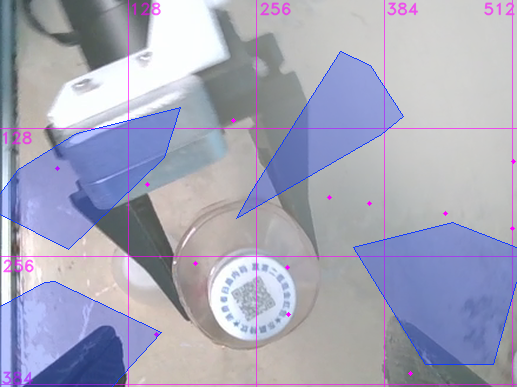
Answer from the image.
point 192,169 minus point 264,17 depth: -0.380 metres
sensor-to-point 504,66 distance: 0.525 metres
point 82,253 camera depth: 0.395 metres
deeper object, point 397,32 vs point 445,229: Point 397,32
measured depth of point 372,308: 0.409 metres
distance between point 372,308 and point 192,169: 0.323 metres
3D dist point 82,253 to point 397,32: 0.409 metres
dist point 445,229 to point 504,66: 0.220 metres
